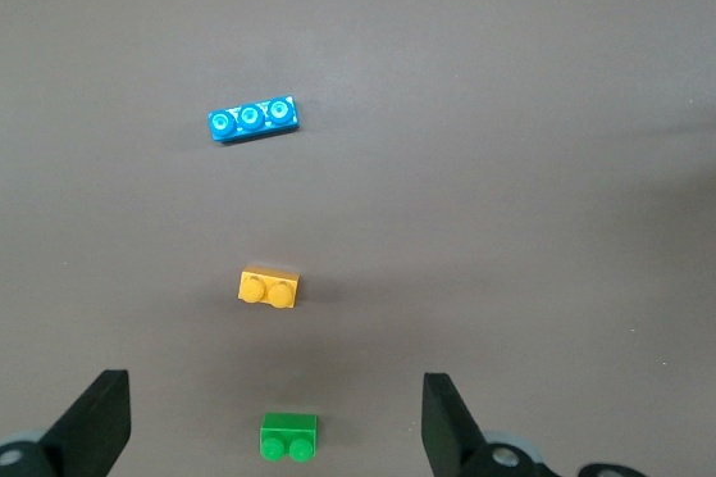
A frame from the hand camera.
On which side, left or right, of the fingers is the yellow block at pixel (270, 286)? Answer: Confirmed: left.
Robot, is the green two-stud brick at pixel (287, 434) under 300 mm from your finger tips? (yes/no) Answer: No.
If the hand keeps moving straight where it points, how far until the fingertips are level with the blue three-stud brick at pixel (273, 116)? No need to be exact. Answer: The blue three-stud brick at pixel (273, 116): 38 cm.
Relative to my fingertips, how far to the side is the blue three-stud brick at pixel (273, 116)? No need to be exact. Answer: Maybe 3 cm left.
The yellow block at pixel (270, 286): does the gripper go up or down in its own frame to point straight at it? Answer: Move the gripper down.
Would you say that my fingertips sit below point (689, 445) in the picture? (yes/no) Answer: No.
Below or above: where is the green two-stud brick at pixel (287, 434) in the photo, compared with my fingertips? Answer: The green two-stud brick at pixel (287, 434) appears below the fingertips in the photo.
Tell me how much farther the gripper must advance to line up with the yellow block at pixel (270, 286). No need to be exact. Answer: Roughly 38 cm ahead of the tips.
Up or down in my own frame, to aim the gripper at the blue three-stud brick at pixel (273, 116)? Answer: You'd move up.
